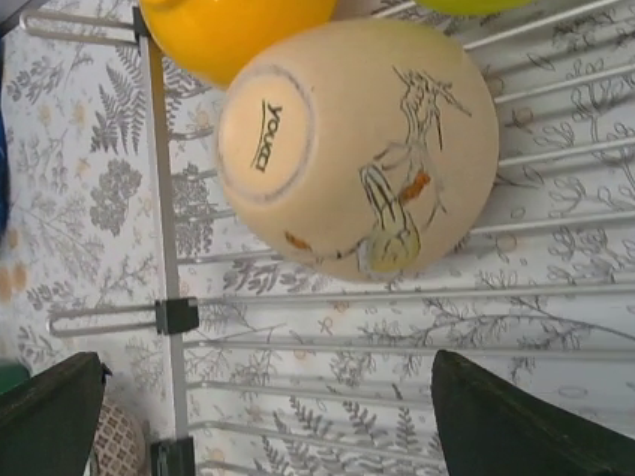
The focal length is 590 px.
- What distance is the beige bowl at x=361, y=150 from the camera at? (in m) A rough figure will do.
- The beige bowl at x=361, y=150 sits about 0.20 m away.
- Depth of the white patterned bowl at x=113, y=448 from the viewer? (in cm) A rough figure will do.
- The white patterned bowl at x=113, y=448 sits about 38 cm away.
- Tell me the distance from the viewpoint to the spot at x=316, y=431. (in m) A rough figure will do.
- Around 0.33 m.
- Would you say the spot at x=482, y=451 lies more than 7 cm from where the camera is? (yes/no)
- yes
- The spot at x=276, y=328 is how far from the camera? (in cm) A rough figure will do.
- 35 cm or so.
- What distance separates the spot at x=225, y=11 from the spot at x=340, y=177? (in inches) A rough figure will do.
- About 4 in, straight-line.
